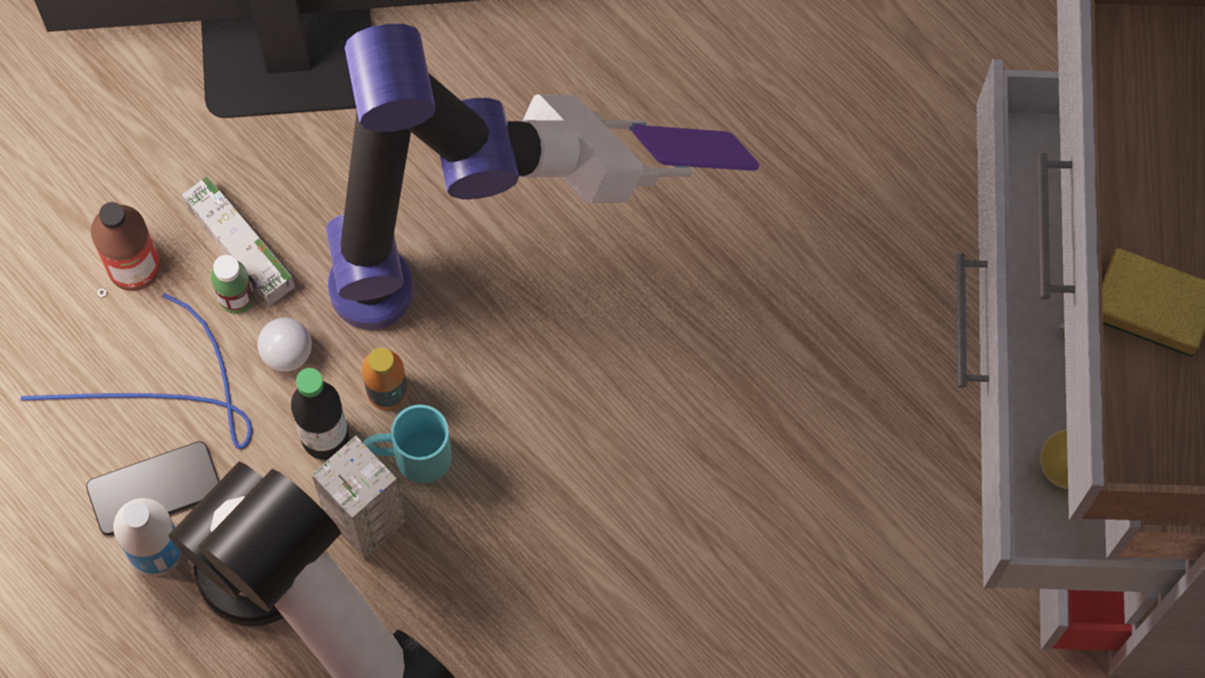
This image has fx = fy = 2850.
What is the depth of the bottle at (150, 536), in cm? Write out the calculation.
Actual size ~ 6.5 cm
Edges: (124, 550), (173, 524)
Apparent size = sqrt((173 - 124)**2 + (550 - 524)**2) = 55 px
Depth = focal length * actual size / apparent size = 2850 * 6.5 / 55 = 336.8 cm
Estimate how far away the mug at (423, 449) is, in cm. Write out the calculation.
Actual size ~ 8.9 cm
Edges: (394, 420), (445, 471)
Apparent size = sqrt((445 - 394)**2 + (471 - 420)**2) = 72 px
Depth = focal length * actual size / apparent size = 2850 * 8.9 / 72 = 352.3 cm
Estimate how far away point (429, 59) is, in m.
3.704
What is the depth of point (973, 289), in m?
3.613
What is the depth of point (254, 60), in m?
3.690
